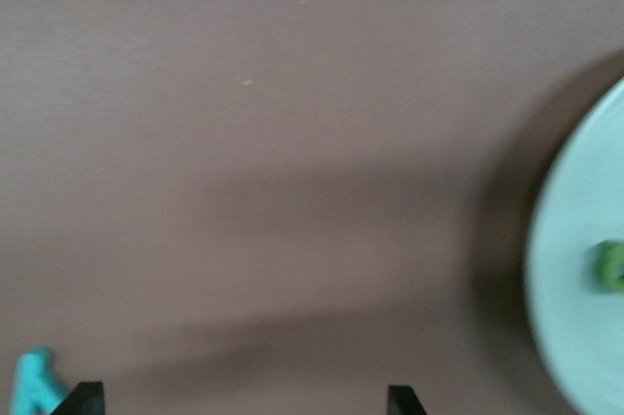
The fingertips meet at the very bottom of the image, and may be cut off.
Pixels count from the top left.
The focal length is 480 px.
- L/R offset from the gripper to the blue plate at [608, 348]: Right by 0.17 meters
